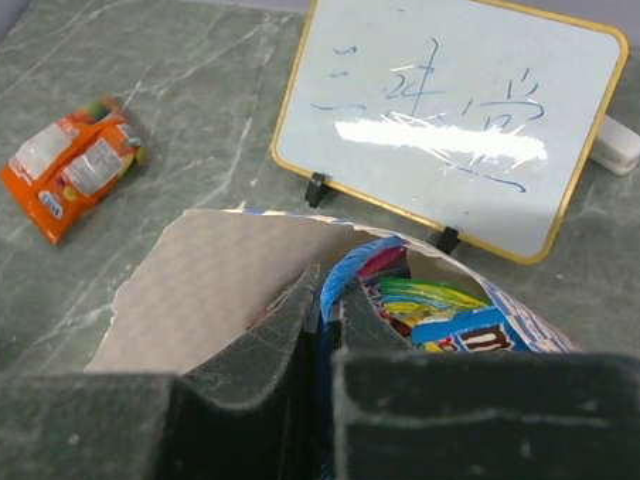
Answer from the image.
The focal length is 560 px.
Q: Point (x=123, y=70) nearer to the lens than point (x=354, y=126)? Reply YES or NO.
A: NO
Q: Estimate depth: point (x=92, y=272).
A: roughly 0.634 m
Q: Checking: how far is point (x=46, y=130) from my camera right now?
A: roughly 0.689 m
Q: Which is farther from the spot the photo was taken from, point (x=543, y=7) or point (x=545, y=296)?
A: point (x=543, y=7)
Q: Tell me how far into the scene point (x=290, y=169) sits, measured from the camera.
A: roughly 0.584 m
Q: Tell me how far it is between point (x=354, y=126) and point (x=543, y=7).
A: roughly 0.248 m
